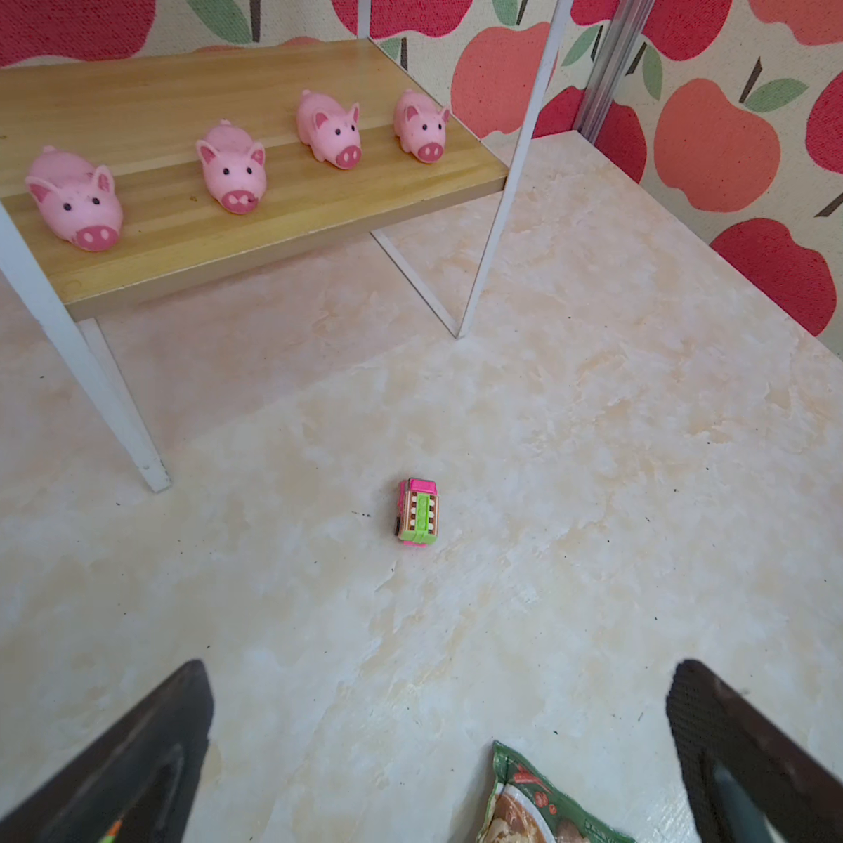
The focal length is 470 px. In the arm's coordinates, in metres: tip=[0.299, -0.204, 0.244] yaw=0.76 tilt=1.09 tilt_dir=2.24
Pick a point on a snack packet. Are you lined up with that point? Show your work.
Snack packet: pixel (530, 812)
Where the gripper would land, going straight down: (373, 744)
Offset right in the picture ≈ 0.090 m
Offset up in the picture ≈ -0.032 m
Picture right, in the arm's axes = (cos(yaw), sin(yaw)) = (cos(0.76), sin(0.76)) = (0.725, 0.689)
Picture up, in the arm's axes = (-sin(yaw), cos(yaw)) = (-0.689, 0.725)
Move = offset right * picture right + offset up * picture up = 0.090 * (0.725, 0.689) + (-0.032) * (-0.689, 0.725) = (0.087, 0.039) m
New position = tip + move = (0.299, -0.204) + (0.087, 0.039) = (0.386, -0.165) m
Length of the move = sqrt(0.087^2 + 0.039^2) = 0.095 m
Lined up (within 0.02 m)? 0.095 >= 0.02, so no
